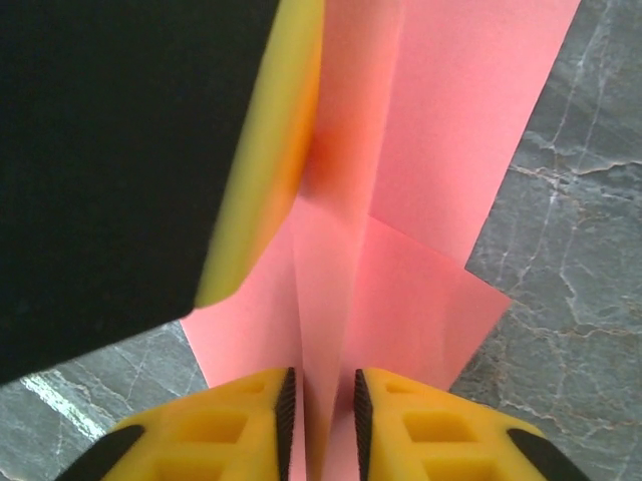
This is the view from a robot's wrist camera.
Input: Tell me if point column 482, row 288 is beyond 0.21 meters from the camera.
A. No
B. Yes
Output: A
Input: Looking at this photo, what's the depth of point column 529, row 359?
A. 0.184 meters
B. 0.090 meters
C. 0.376 meters
D. 0.771 meters
Output: B
Input: I need to know which of point column 507, row 152 and point column 540, row 456 is farther from the camera.
A. point column 507, row 152
B. point column 540, row 456
Output: A
Input: Which is closest to the camera between point column 60, row 373 and point column 442, row 66?
A. point column 60, row 373
B. point column 442, row 66
Output: B
Input: please estimate depth for the pink sheet at column 441, row 150
A. 0.087 meters
B. 0.051 meters
Output: A
Input: Give me the range from the camera to point column 304, row 349.
A. 0.066 meters
B. 0.095 meters
Output: B
Input: How distant is point column 442, row 66 from the pink sheet at column 441, row 150 in meters?
Output: 0.018 meters
